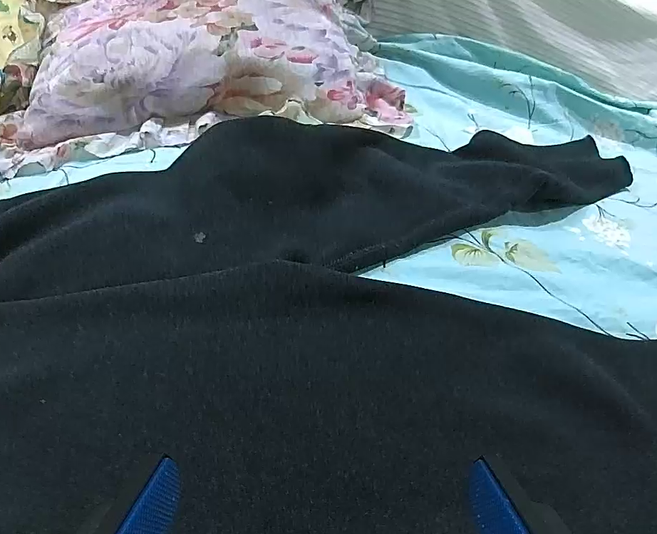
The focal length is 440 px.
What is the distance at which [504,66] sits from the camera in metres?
0.554

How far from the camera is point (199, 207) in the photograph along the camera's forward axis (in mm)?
271

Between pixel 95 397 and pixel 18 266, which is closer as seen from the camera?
pixel 95 397

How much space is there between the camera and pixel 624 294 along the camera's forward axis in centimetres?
27.0

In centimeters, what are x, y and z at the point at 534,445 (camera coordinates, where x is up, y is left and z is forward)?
(-7.7, -9.4, 16.9)

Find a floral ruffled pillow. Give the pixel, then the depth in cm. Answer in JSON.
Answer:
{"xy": [190, 55], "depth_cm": 39.6}

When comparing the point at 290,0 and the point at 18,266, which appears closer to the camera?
the point at 18,266

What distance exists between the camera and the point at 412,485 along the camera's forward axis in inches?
6.00

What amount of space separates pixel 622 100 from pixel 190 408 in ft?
2.467

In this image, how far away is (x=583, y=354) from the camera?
213 mm

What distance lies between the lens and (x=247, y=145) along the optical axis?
30.4cm

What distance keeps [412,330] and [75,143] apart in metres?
0.352

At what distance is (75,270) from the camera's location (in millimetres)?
228

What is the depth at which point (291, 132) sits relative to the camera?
1.048ft

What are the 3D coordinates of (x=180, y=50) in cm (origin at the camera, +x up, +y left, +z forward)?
(22.8, 14.7, 39.6)

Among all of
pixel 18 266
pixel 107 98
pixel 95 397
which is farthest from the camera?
pixel 107 98

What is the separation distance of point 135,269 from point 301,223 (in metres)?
0.109

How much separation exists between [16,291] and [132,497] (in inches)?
7.82

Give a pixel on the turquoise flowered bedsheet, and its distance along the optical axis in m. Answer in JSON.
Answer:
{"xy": [618, 262], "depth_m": 0.303}
